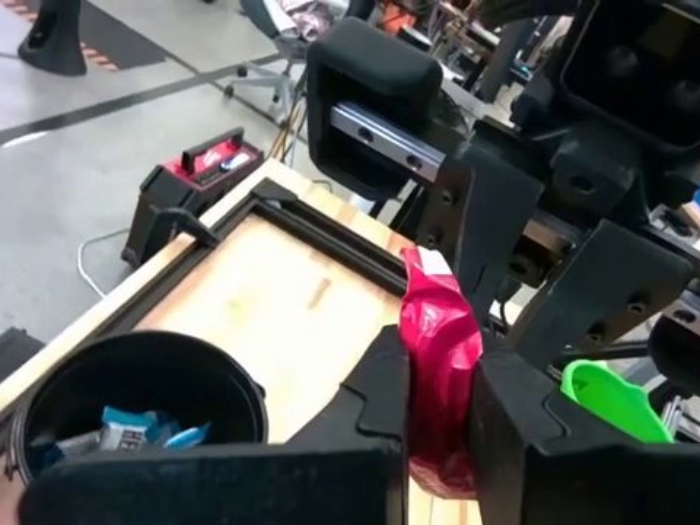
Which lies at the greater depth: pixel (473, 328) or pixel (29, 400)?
Pixel (29, 400).
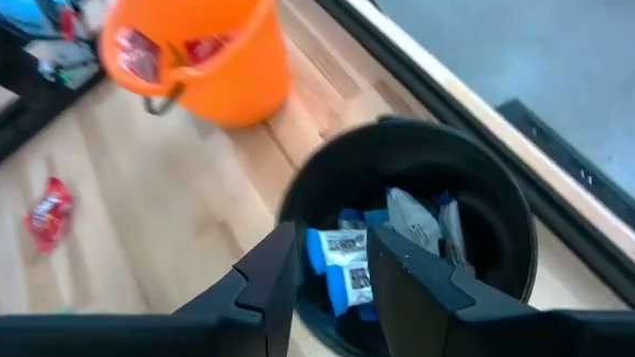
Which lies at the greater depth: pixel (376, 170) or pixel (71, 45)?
Pixel (71, 45).
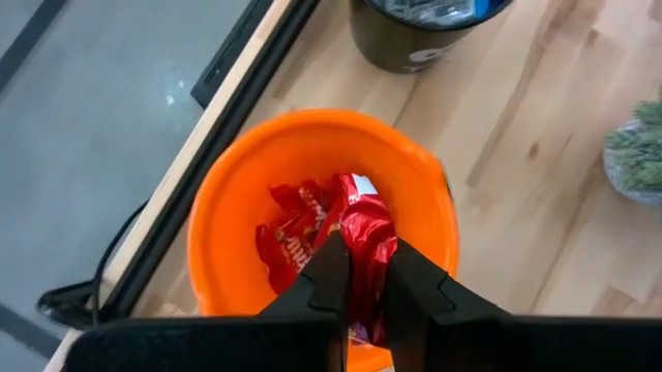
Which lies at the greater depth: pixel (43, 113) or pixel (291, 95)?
Pixel (43, 113).
